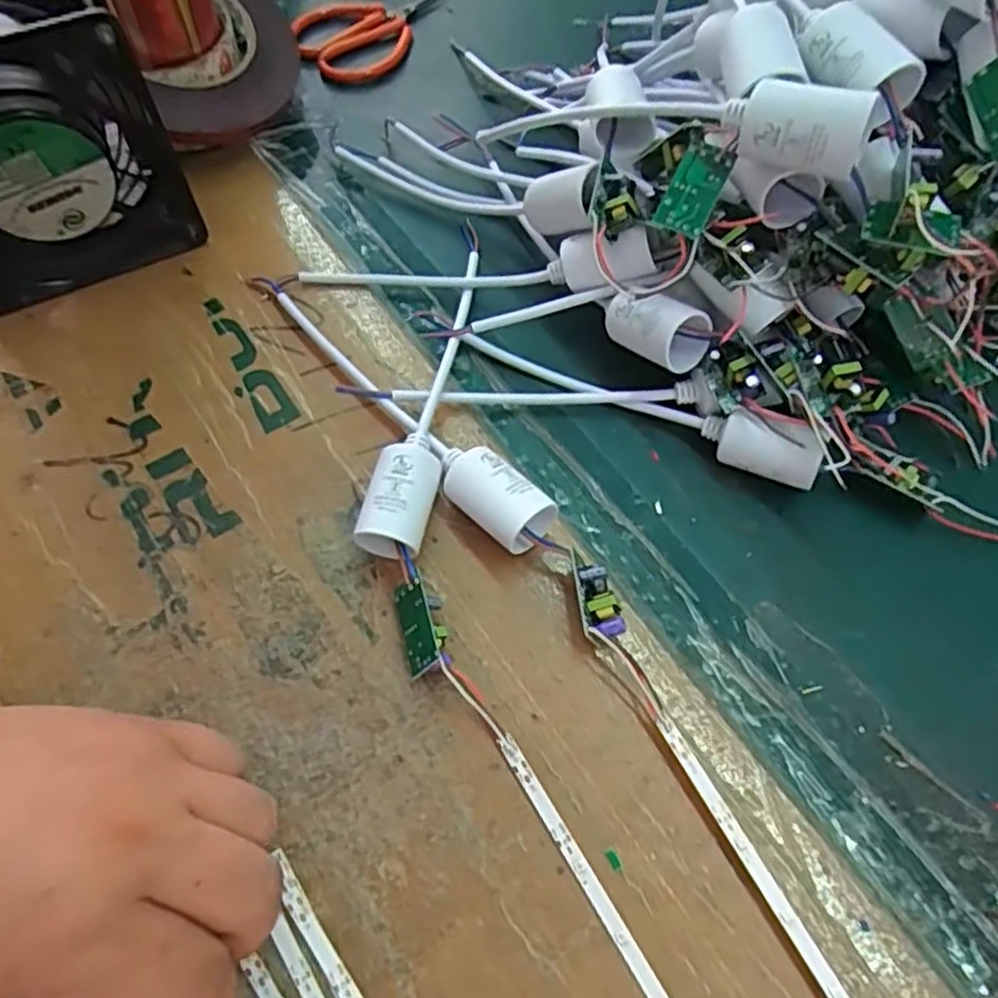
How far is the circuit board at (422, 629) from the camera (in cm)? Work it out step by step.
Endpoints: (406, 582), (428, 672)
Physical size ≈ 3.7 cm
Apparent size = √((428 − 406)² + (672 − 582)²) = 93 px
Focal length ≈ 720 px
Distance = focal length × physical size ÷ apparent size = 720 × 3.7 ÷ 93 = 28.6 cm
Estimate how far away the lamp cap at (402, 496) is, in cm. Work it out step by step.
Endpoints: (420, 439), (380, 557)
Physical size ≈ 5.3 cm
Apparent size = √((420 − 380)² + (557 − 439)²) = 125 px
Distance = focal length × physical size ÷ apparent size = 720 × 5.3 ÷ 125 = 30.5 cm
